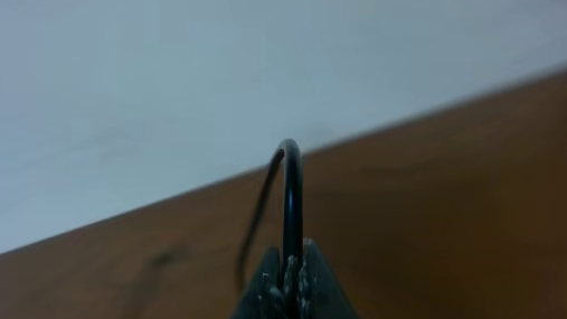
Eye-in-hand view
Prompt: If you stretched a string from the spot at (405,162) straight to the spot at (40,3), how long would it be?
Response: 47.6 centimeters.

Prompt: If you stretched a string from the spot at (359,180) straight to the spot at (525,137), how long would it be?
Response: 23.3 centimeters.

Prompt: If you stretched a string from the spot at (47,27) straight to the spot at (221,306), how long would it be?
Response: 36.5 centimeters.

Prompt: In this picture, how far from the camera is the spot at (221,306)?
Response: 43.1 centimeters.

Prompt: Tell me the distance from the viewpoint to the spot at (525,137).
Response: 49.4 centimeters.

